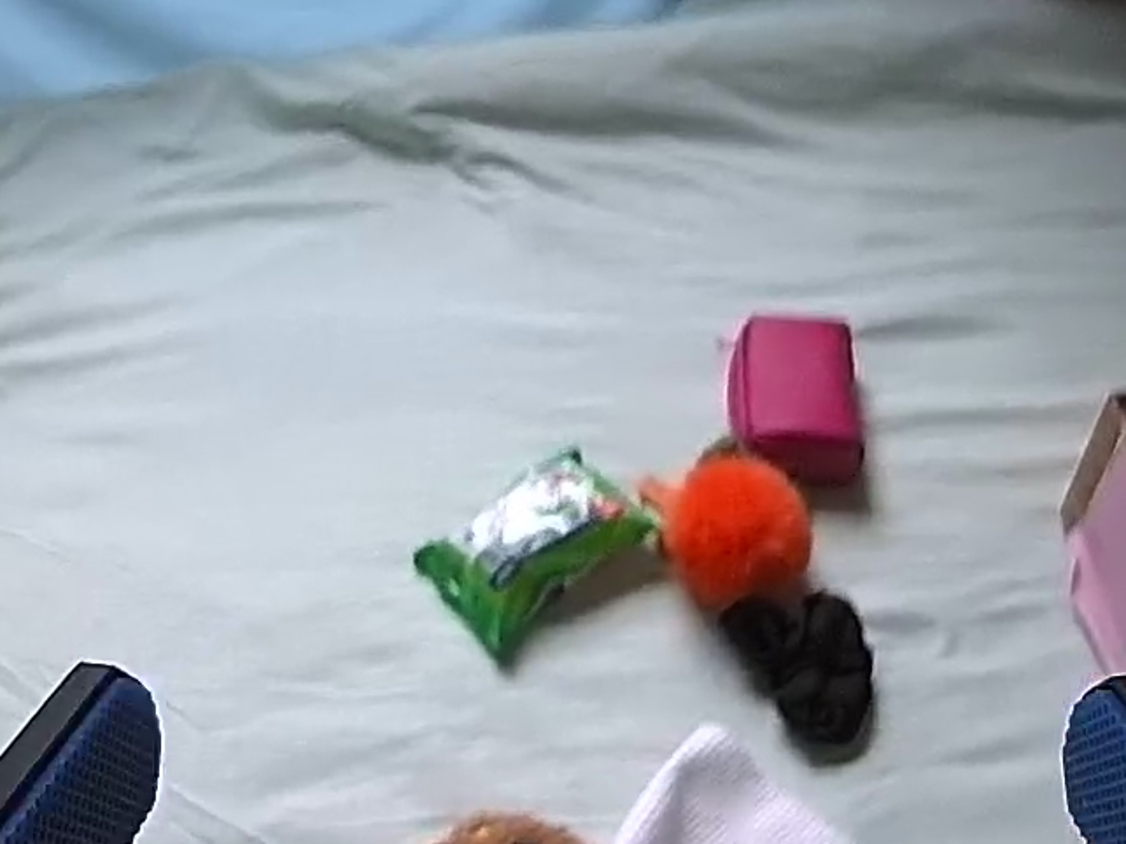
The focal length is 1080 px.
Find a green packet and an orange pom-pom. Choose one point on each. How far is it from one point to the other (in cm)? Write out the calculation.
Green packet: at (538, 554), depth: about 52.3 cm
Orange pom-pom: at (739, 527), depth: about 51.1 cm
Difference across the image: about 9.8 cm
Depth difference = 52.3 - 51.1 = 1.2 cm
Total distance = sqrt(difference across the image^2 + depth difference^2) = sqrt(9.8^2 + 1.2^2) = 9.9 cm
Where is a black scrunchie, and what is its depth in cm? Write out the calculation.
Location: (801, 659)
Edge pixels: (764, 699), (864, 634)
Size in the image = sqrt((864 - 764)^2 + (699 - 634)^2) = 119 px
Real size: about 5.7 cm
Distance = focal length * real size / size in the image = 1080 * 5.7 / 119 = 51.7 cm
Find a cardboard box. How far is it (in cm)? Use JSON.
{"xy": [1125, 510], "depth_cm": 48.7}
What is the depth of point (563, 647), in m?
0.524
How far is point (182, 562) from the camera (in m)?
0.549
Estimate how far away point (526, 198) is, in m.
0.758
